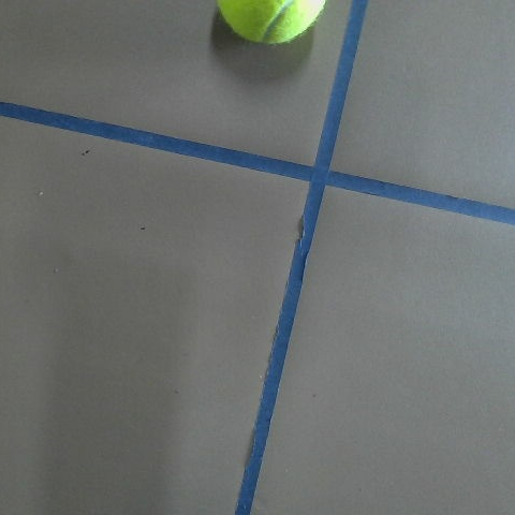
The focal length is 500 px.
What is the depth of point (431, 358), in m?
0.34
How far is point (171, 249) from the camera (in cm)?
34.1
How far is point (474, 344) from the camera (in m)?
0.34
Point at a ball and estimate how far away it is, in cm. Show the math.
Location: (260, 20)
Opposite edges: (226, 21), (313, 21)
Apparent size = 313 − 226 = 87 px
Real size ≈ 5.2 cm
Depth = focal length × real size ÷ apparent size = 500 × 5.2 ÷ 87 = 29.9 cm
